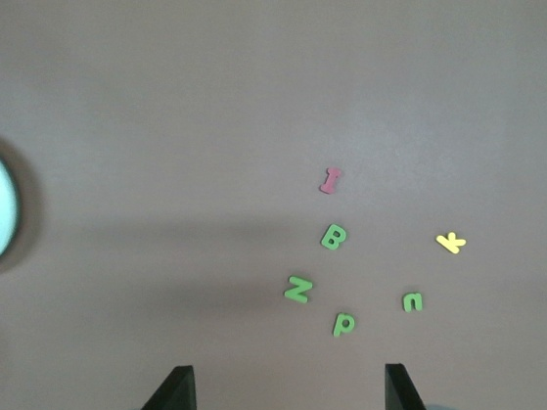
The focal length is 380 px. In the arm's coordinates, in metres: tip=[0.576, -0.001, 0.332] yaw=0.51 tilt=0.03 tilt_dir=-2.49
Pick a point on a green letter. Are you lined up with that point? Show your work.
Green letter: at (336, 235)
Going straight down, the gripper lands at: (311, 251)
Gap right in the picture: about 0.033 m
Gap up in the picture: about 0.020 m
Picture right, in the arm's axes = (cos(yaw), sin(yaw)) = (cos(0.51), sin(0.51)) = (0.873, 0.488)
Picture up, in the arm's axes = (-sin(yaw), cos(yaw)) = (-0.488, 0.873)
Move = gap right * picture right + gap up * picture up = 0.033 * (0.873, 0.488) + 0.020 * (-0.488, 0.873) = (0.019, 0.034) m
Goal = tip + move = (0.576, -0.001) + (0.019, 0.034) = (0.595, 0.033) m
Distance to move = sqrt(0.019^2 + 0.034^2) = 0.039 m
Lined up (within 0.02 m)? 0.039 >= 0.02, so no
